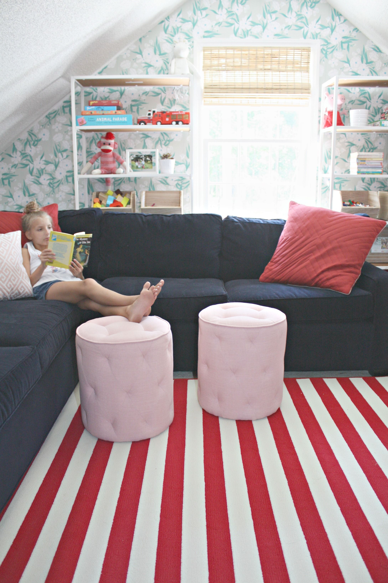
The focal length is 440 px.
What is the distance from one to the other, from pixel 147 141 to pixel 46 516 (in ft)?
11.4

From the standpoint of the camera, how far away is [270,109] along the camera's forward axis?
4125 millimetres

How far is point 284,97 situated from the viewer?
4023mm

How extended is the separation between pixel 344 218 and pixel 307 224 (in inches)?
7.5

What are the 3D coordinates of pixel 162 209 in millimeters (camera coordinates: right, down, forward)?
(-275, -706, 3799)

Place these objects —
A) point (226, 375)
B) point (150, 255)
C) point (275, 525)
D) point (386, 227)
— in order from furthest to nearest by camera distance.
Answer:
1. point (386, 227)
2. point (150, 255)
3. point (226, 375)
4. point (275, 525)

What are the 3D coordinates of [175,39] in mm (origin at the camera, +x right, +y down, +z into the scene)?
(-165, -2261, 3951)

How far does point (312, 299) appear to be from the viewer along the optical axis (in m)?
2.14

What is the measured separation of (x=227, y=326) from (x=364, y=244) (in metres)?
1.00

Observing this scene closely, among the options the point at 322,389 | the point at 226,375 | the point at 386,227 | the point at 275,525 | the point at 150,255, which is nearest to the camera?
the point at 275,525

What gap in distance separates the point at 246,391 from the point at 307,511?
52cm

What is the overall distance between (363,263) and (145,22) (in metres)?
2.74

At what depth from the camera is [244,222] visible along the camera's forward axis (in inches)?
106

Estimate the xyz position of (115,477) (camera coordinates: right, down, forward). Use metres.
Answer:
(-0.26, 0.61, 1.45)

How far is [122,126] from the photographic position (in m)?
3.60

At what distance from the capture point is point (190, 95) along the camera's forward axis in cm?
365

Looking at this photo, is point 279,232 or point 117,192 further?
point 117,192

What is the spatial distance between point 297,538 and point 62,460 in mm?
824

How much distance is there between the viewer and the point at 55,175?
414 centimetres

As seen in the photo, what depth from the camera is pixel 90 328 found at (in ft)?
5.54

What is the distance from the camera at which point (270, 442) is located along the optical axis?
1.65m

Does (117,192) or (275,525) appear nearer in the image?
(275,525)
